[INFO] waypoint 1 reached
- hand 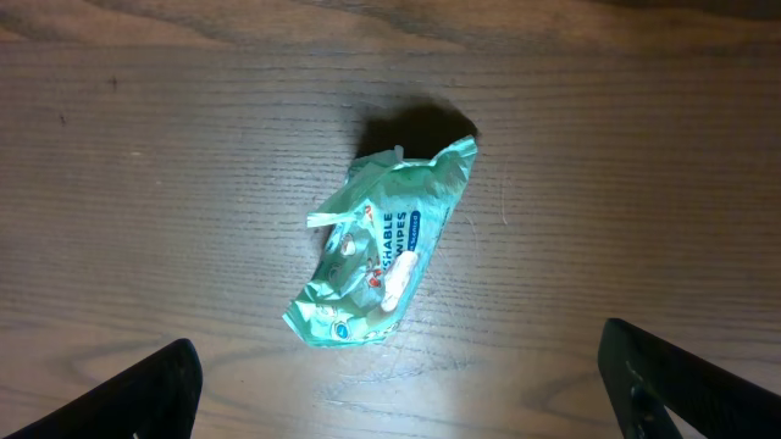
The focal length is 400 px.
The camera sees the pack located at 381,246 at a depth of 159 millimeters.
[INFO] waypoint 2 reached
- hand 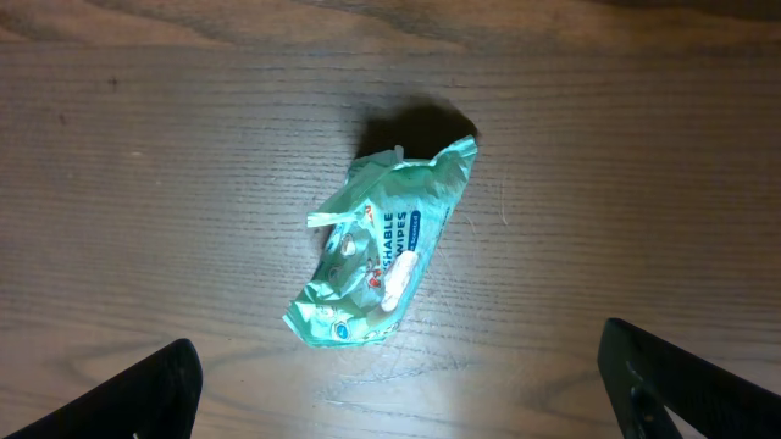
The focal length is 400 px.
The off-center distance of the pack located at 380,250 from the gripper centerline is 3 millimeters to the left.
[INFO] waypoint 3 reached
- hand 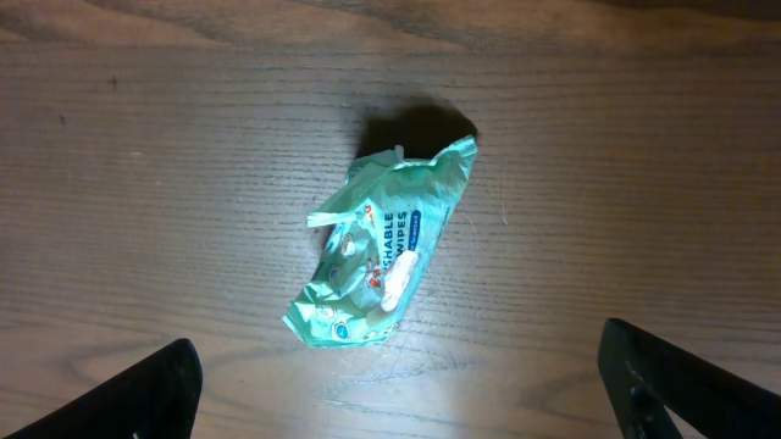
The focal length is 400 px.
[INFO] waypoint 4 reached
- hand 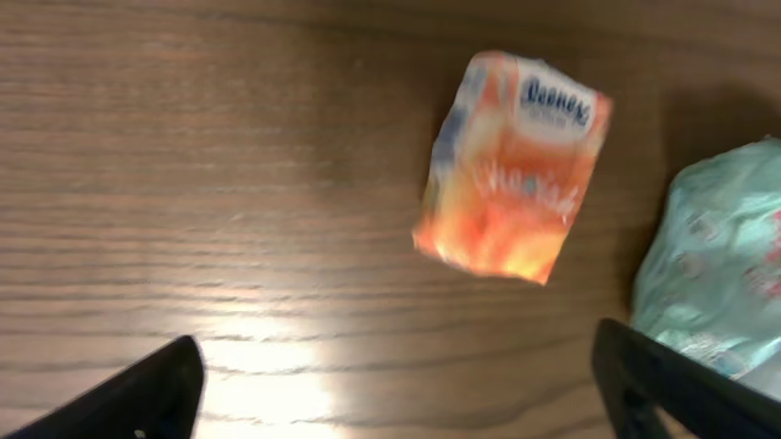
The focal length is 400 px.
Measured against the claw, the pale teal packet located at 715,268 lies right.
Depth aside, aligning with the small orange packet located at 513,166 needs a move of 43 millimeters to the right and 30 millimeters up.
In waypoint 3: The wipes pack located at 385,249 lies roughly 69 millimeters from the fingertips.
